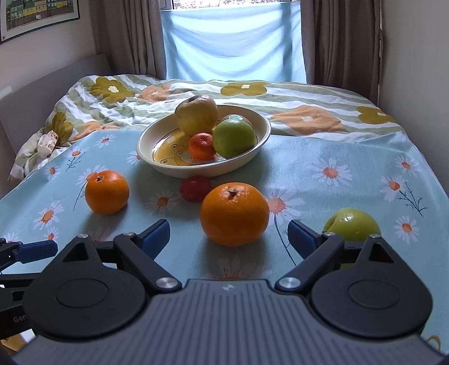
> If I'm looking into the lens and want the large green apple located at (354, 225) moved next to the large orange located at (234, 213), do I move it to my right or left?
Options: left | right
right
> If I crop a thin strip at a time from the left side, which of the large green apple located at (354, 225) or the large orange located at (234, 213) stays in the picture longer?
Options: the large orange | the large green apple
the large green apple
